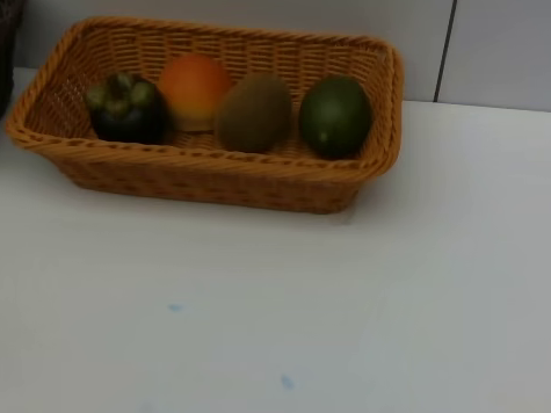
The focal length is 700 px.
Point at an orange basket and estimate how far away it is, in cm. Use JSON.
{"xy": [202, 183], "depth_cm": 55.2}
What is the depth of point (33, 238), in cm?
54.7
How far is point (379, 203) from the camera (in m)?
0.59
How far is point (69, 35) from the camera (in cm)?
62.4
